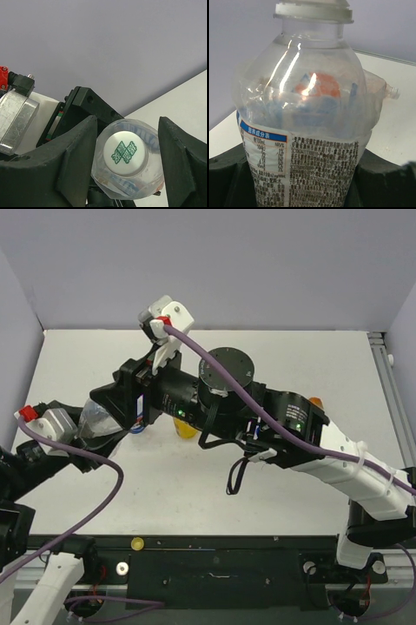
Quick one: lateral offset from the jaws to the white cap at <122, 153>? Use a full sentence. The side-to-side move that centers the gripper on the white cap at <122, 153> is 3mm to the left.
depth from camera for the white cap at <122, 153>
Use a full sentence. Seen from the camera, the white cap at <122, 153> lies at a depth of 144mm.
